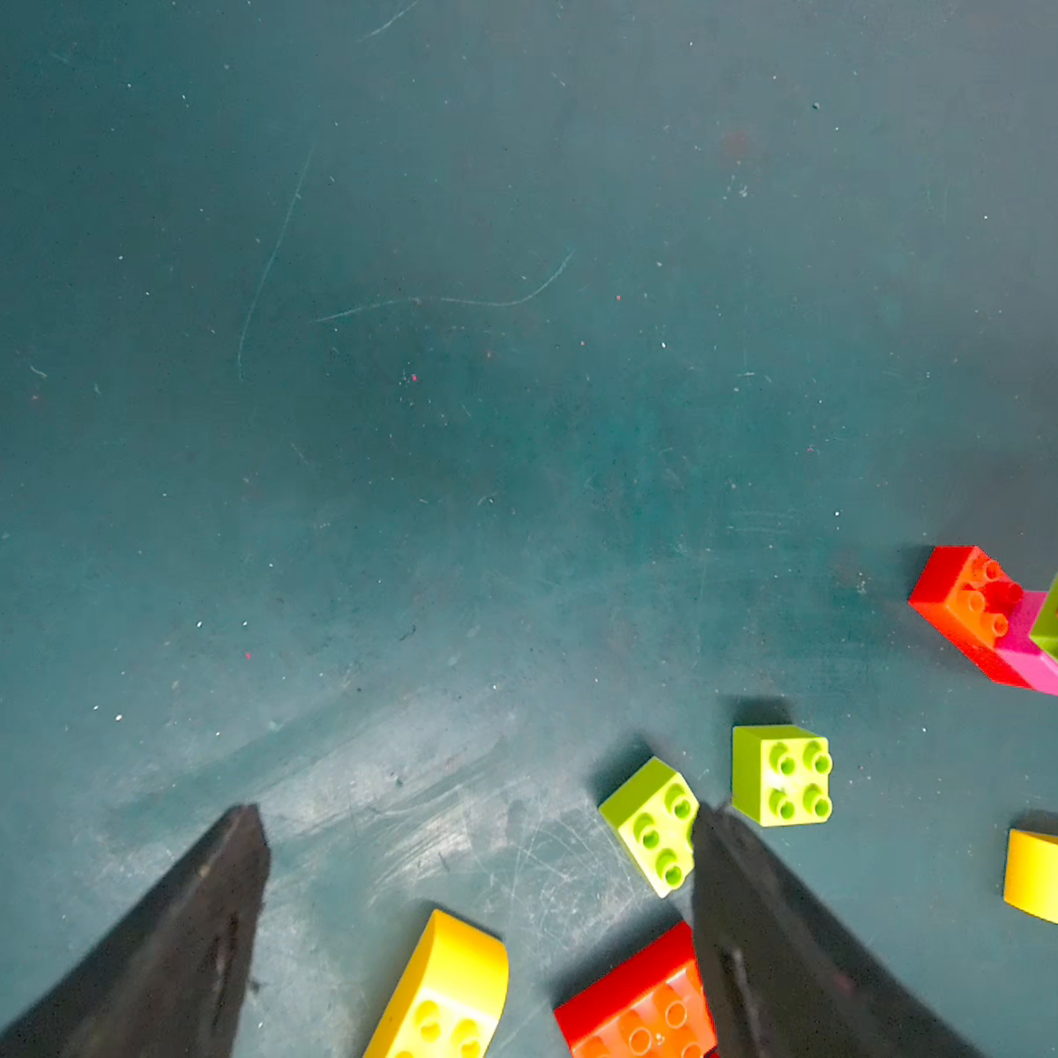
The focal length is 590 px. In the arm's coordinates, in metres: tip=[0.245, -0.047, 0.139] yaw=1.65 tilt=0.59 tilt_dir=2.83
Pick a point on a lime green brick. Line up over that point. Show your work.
Lime green brick: at (648, 809)
Going straight down, the gripper lands at: (400, 685)
Error right in the image ≈ 0.093 m
Error up in the image ≈ -0.046 m
Image right, in the arm's axes = (cos(yaw), sin(yaw)) = (cos(1.65), sin(1.65)) = (-0.079, 0.997)
Image up, in the arm's axes = (-sin(yaw), cos(yaw)) = (-0.997, -0.079)
Move = error right · image right + error up · image up = 0.093 · (-0.079, 0.997) + (-0.046) · (-0.997, -0.079) = (0.039, 0.096) m
New position = tip + move = (0.245, -0.047) + (0.039, 0.096) = (0.284, 0.049) m
Length of the move = √(0.039² + 0.096²) = 0.104 m
Lined up to begin with (within 0.02 m)? 0.104 ≥ 0.02, so no
